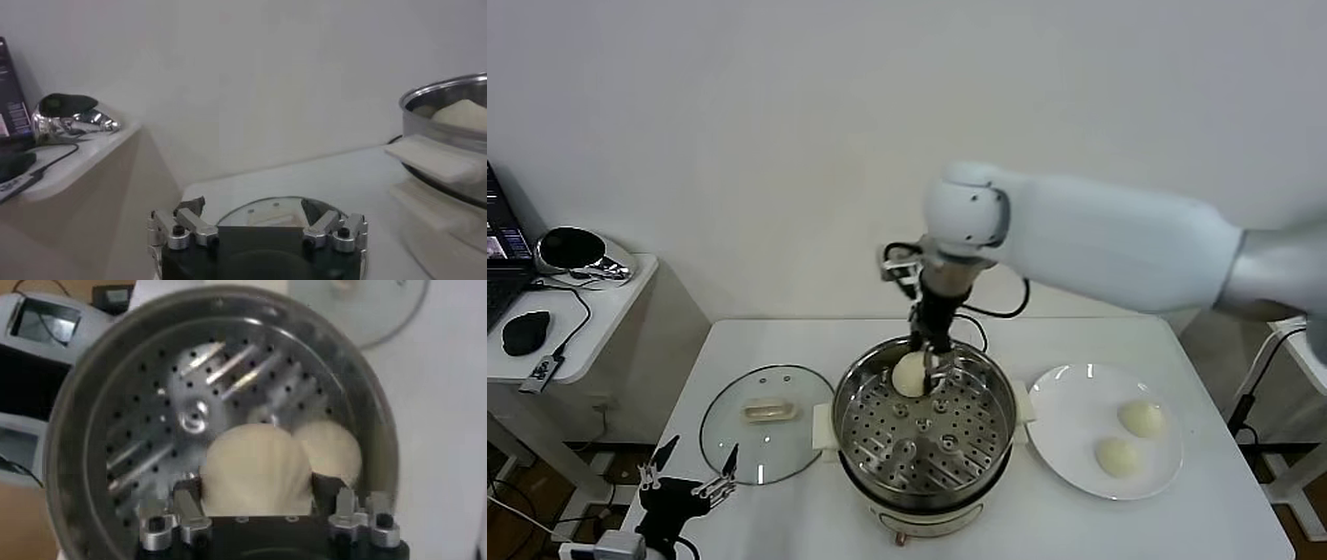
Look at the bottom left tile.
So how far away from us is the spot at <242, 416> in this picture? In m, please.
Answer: about 0.363 meters
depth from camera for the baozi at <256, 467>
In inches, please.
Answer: about 8.6 inches
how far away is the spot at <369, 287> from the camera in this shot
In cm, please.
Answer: about 51.9 centimeters
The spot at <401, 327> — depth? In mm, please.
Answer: about 520 millimeters
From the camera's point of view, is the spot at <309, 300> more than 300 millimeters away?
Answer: yes
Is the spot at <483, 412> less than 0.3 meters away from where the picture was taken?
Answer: no
